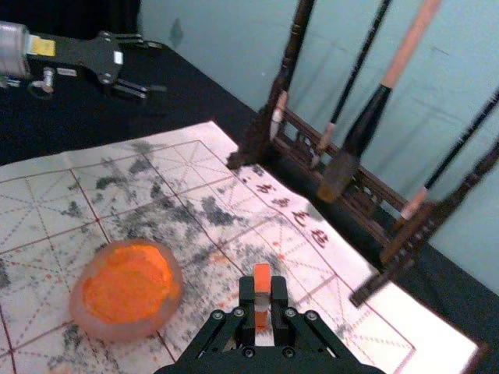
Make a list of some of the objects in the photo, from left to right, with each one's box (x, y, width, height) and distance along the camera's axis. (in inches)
calligraphy practice sheet: [0, 122, 477, 252], 16.1 in
bowl of orange paint: [69, 239, 113, 102], 11.0 in
paint brush: [269, 0, 46, 142], 13.2 in
paint brush: [317, 0, 124, 203], 12.8 in
paint brush: [393, 87, 106, 144], 11.4 in

